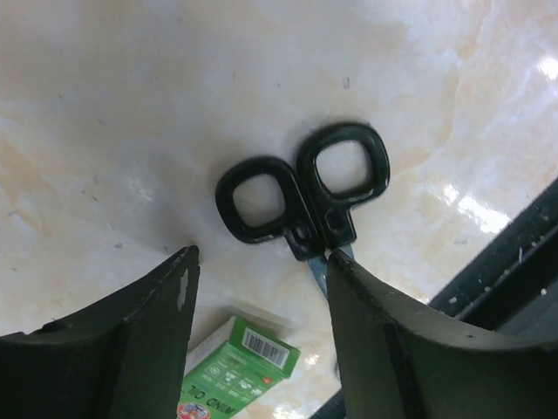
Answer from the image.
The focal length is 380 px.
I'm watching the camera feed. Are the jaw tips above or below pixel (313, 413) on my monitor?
above

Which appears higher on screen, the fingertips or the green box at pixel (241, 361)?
the fingertips

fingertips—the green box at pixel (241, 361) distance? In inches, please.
1.8

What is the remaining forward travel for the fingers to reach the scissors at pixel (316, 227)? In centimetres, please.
0.6

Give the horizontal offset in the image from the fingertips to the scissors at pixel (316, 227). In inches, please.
0.9 to the right

